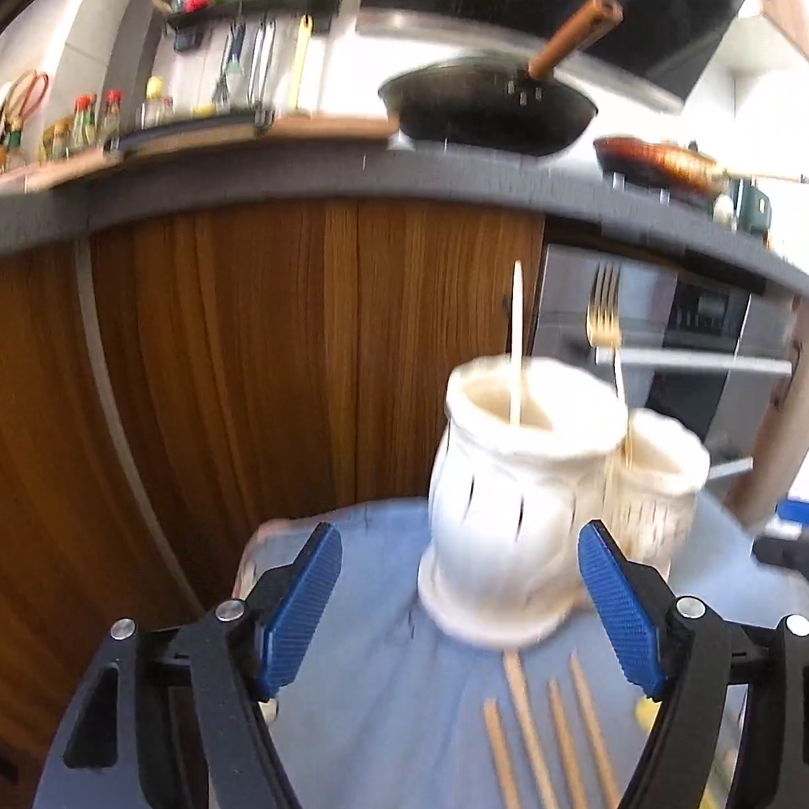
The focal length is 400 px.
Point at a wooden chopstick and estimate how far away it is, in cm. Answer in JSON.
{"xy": [564, 747], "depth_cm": 16.1}
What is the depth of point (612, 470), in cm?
19.4
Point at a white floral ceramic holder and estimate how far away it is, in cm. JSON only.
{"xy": [513, 494], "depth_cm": 16.4}
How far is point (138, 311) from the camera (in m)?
0.286
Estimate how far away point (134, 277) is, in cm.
26.9
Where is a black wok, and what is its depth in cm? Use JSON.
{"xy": [485, 101], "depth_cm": 40.5}
